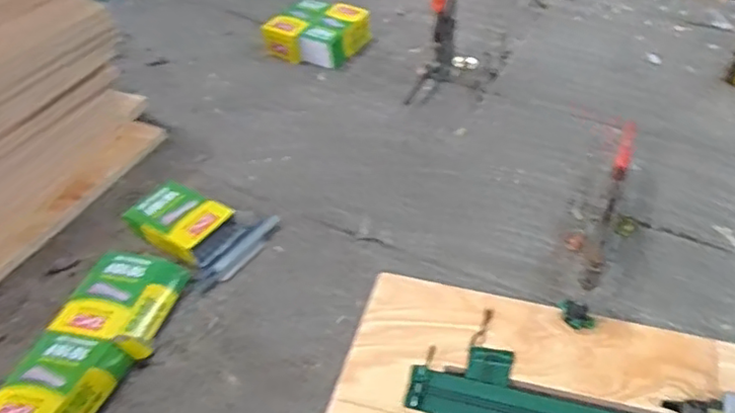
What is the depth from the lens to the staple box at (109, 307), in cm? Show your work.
Opposite edges: (171, 260), (123, 352)
True size across the line of sight ~ 11.5 cm
Size in the image = sqrt((171 - 123)**2 + (352 - 260)**2) = 104 px
Focal length ~ 620 px
Depth = focal length * true size / size in the image = 620 * 11.5 / 104 = 68.6 cm
